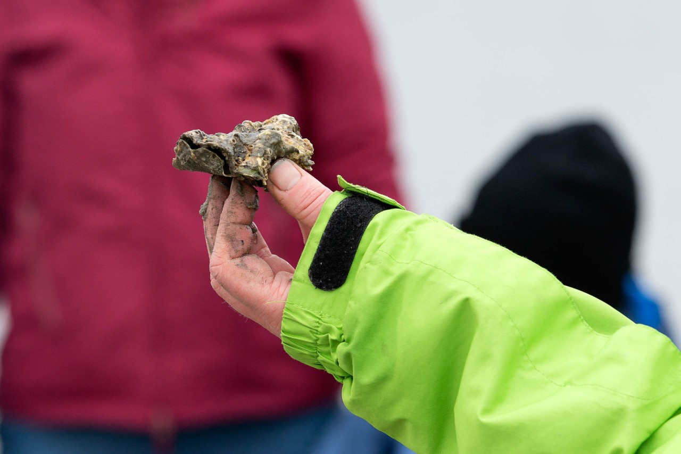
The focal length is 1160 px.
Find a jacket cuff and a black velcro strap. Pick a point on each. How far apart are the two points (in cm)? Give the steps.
Jacket cuff: pixel (318, 303), depth ≈ 69.4 cm
Black velcro strap: pixel (342, 240), depth ≈ 69.5 cm
Difference in the image plane ≈ 4.1 cm
Depth difference = 69.5 − 69.4 = 0.1 cm
Total distance = √(difference in the image plane² + depth difference²) = √(4.1² + 0.1²) = 4.1 cm
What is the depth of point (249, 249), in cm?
72.6
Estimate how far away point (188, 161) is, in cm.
73.0
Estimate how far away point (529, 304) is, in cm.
66.6
